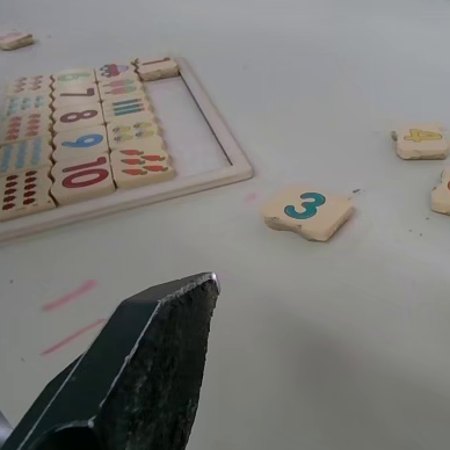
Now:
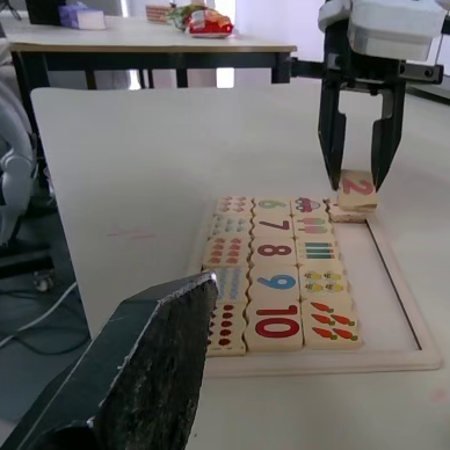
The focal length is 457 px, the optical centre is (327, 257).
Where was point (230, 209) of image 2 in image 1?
[25, 89]
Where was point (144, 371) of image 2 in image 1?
on the gripper
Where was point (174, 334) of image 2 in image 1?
on the gripper
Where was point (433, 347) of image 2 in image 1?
[244, 161]
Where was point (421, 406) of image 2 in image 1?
[233, 208]
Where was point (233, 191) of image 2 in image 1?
[28, 74]
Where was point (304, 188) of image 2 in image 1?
[112, 56]
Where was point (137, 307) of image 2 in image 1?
on the gripper
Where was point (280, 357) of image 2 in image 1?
[91, 202]
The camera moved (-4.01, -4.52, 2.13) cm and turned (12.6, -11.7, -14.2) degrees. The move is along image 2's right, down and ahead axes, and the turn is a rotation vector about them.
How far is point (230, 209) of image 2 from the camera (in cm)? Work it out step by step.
Match in image 1: (25, 89)
Lens distortion: too large to triangulate
Depth by eye ≈ 34.5 cm
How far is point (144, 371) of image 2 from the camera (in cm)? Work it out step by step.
Match in image 1: it moves with the camera, so can't triangulate
Depth by eye ≈ 6.7 cm
